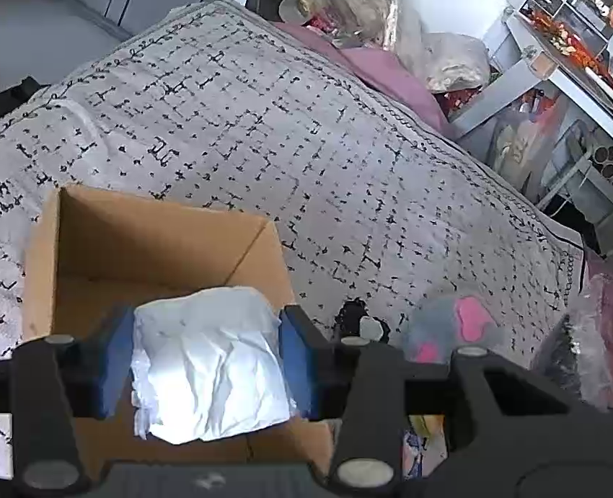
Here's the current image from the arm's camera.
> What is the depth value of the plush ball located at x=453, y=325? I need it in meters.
0.472
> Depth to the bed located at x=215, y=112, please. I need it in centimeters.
60.3
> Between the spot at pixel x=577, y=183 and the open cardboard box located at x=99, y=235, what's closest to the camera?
open cardboard box located at x=99, y=235
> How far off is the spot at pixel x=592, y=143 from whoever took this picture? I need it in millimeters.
1170
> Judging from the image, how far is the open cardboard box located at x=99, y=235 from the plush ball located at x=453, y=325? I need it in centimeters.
31.0
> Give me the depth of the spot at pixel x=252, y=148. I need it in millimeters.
598
